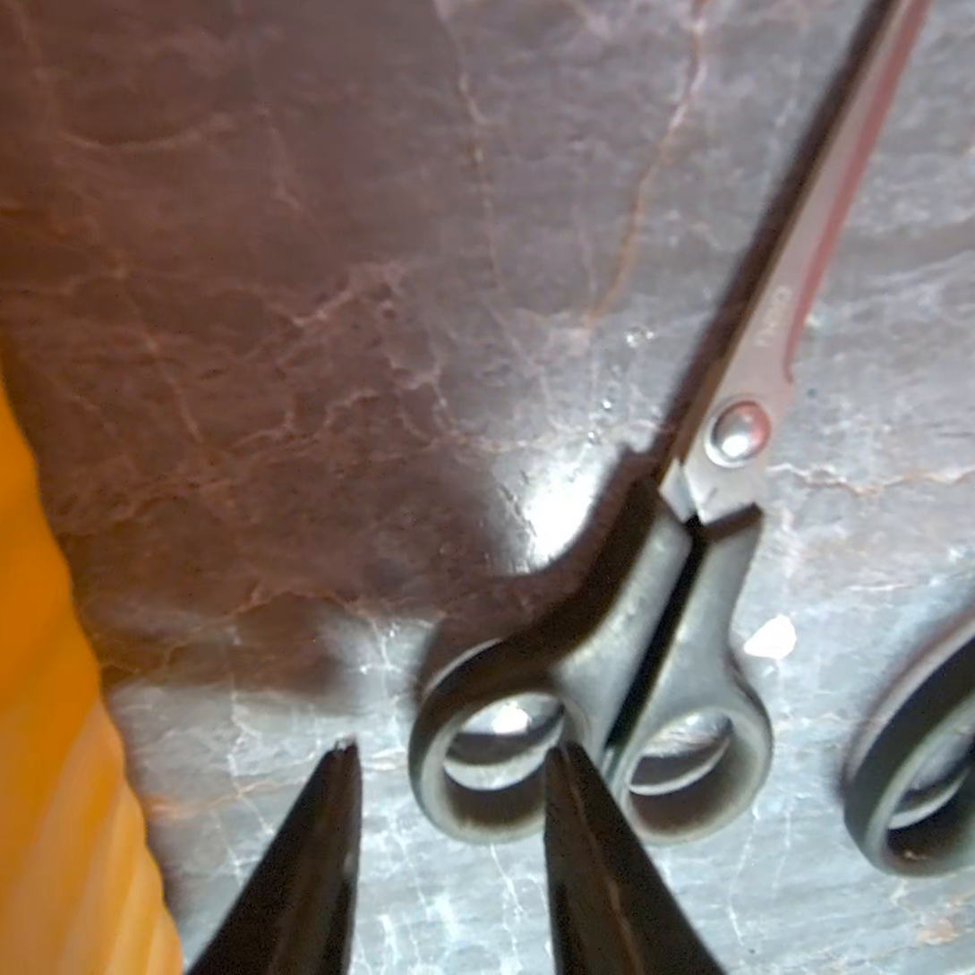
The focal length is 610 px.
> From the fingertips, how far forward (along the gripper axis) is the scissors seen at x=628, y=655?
0.8 centimetres
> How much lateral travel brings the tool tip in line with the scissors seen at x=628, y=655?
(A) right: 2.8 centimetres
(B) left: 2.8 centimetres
(A)
